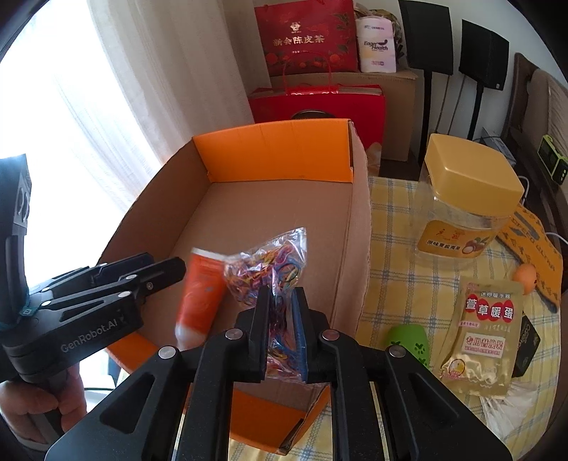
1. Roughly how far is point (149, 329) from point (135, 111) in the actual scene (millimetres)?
282 mm
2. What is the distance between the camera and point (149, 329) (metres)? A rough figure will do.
0.22 m
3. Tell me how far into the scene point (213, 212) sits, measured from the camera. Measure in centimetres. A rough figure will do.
32 cm
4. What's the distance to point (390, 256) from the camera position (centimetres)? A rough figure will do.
21 cm
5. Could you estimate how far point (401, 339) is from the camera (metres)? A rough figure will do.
0.14 m
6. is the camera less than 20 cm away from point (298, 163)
no
